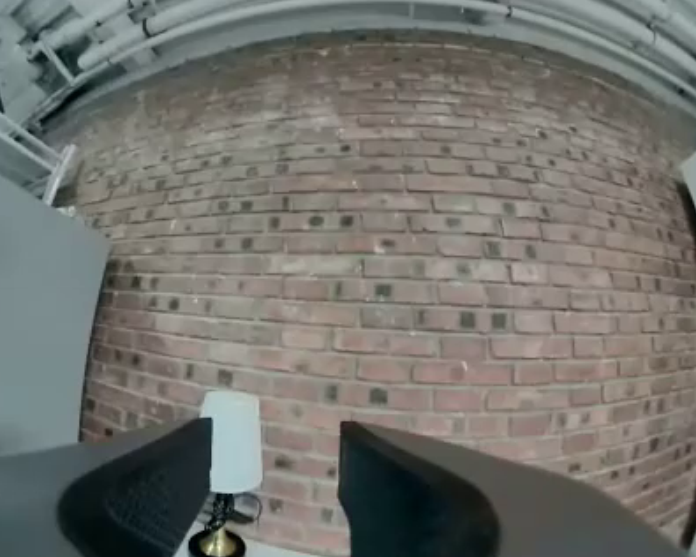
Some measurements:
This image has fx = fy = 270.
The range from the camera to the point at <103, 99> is 37.3 in.
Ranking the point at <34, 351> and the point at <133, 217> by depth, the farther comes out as the point at <133, 217>.
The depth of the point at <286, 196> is 27.7 in.
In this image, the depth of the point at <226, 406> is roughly 17.0 in.
